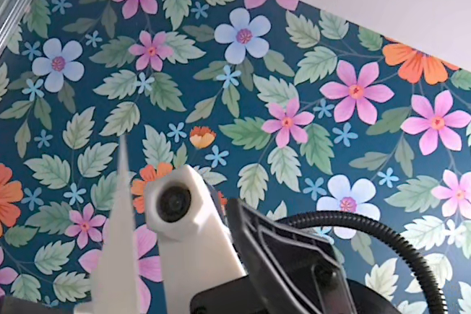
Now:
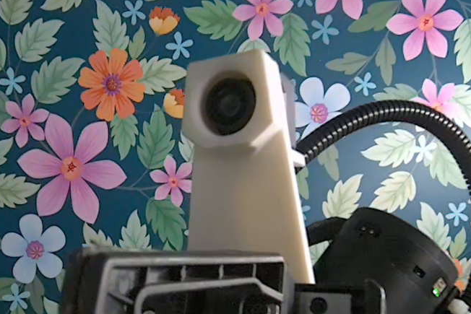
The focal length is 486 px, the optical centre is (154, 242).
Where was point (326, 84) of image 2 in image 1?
[351, 179]
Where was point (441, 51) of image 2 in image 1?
[455, 145]
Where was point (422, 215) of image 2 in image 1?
[463, 294]
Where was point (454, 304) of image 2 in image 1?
moved
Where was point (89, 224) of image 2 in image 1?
out of view
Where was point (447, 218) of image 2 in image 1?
out of view
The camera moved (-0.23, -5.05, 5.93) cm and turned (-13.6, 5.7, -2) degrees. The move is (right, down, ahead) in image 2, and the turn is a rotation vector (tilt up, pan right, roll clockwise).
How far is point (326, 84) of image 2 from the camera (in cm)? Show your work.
Match in image 1: (351, 179)
Lens distortion: small, but non-square pixels can throw off triangulation
Estimated depth ≈ 66.0 cm
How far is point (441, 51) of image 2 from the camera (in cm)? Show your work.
Match in image 1: (455, 145)
Lens distortion: small, but non-square pixels can throw off triangulation
Estimated depth ≈ 65.8 cm
